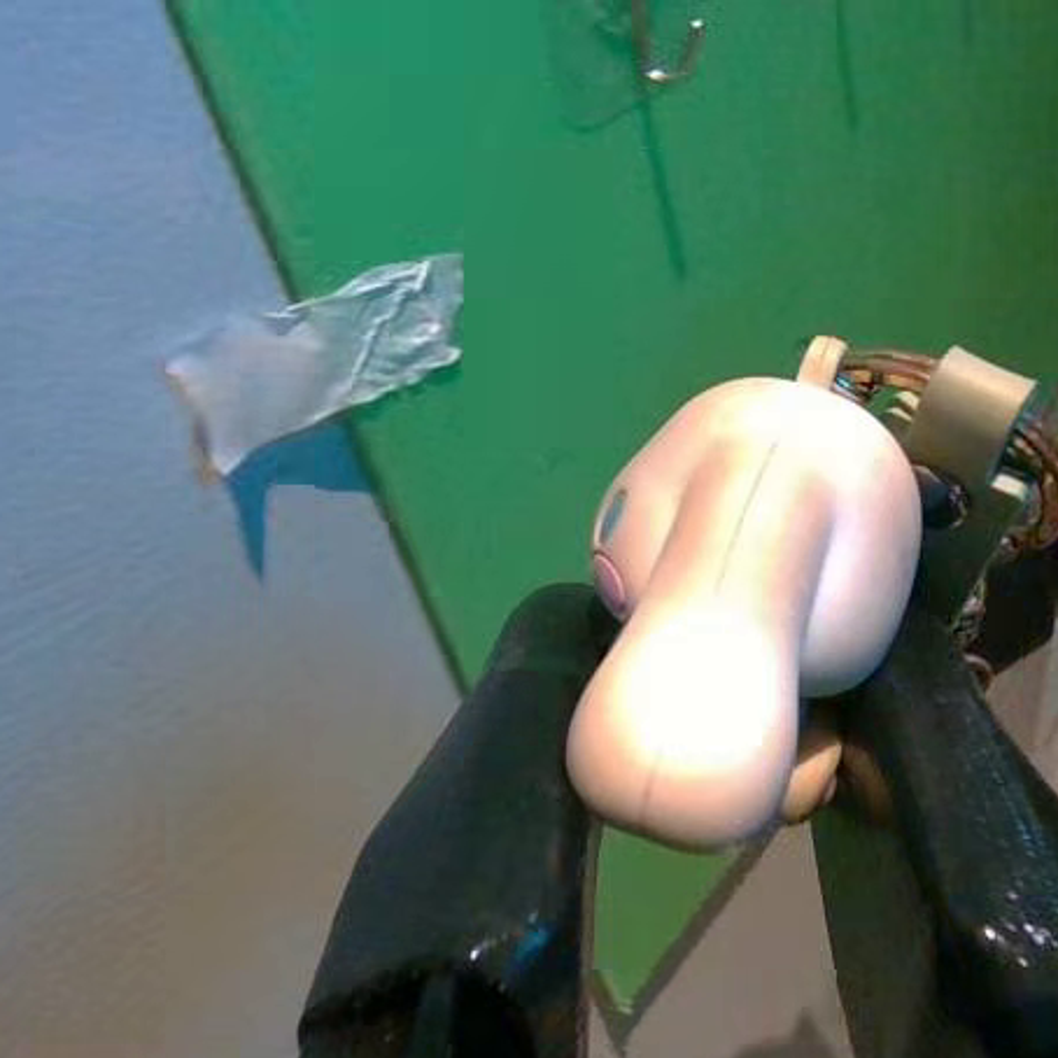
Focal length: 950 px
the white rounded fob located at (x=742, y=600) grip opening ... 25 mm
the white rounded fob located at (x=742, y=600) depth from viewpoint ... 68 mm
